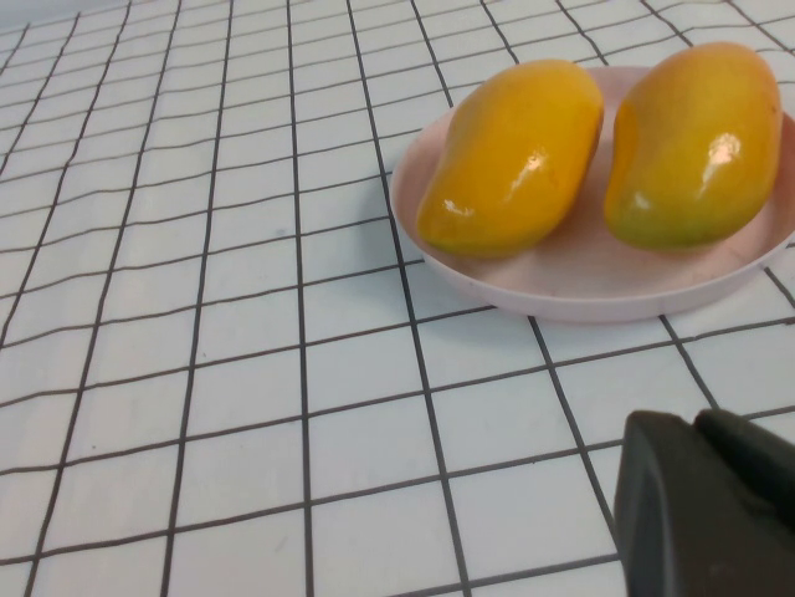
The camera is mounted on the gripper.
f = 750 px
Q1. Give the 3D distance separating the pink plate @ [584, 276] and the fruit @ [697, 133].
A1. 70 millimetres

Q2. Could you tell me the width of the fruit @ [697, 133]?
A2. 62 millimetres

